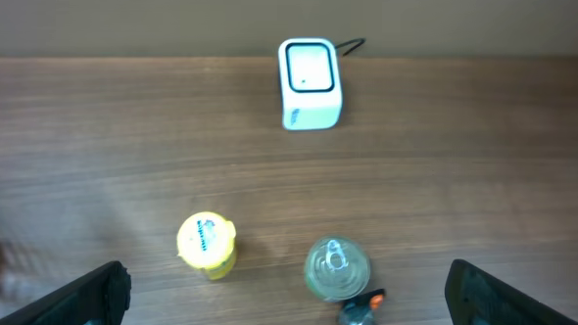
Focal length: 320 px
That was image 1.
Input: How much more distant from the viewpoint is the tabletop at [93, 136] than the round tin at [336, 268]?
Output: ~97 millimeters
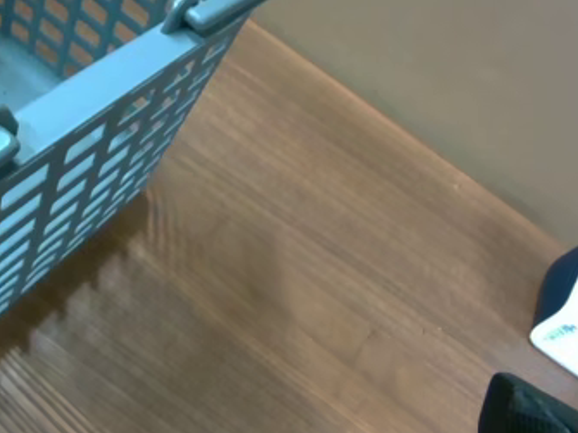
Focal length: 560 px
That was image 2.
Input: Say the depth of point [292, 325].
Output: ~490 millimeters
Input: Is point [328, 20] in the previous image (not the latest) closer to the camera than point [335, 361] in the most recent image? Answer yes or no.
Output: No
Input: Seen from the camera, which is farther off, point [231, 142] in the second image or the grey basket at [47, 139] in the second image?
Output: Point [231, 142] in the second image
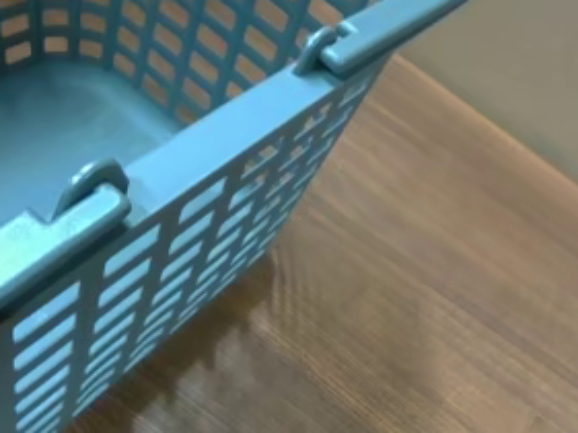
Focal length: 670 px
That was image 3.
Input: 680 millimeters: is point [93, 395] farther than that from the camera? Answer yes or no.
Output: No
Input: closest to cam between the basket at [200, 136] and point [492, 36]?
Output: The basket at [200, 136]
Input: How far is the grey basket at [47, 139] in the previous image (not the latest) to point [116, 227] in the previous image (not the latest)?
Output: ~315 millimeters
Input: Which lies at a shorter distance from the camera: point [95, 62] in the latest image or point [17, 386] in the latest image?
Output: Point [17, 386] in the latest image
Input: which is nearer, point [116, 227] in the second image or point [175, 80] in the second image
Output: Point [175, 80] in the second image
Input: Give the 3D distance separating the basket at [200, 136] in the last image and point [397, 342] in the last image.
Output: ~344 millimeters
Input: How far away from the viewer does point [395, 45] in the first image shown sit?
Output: ~632 millimeters
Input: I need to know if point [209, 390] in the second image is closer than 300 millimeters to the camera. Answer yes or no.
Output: No
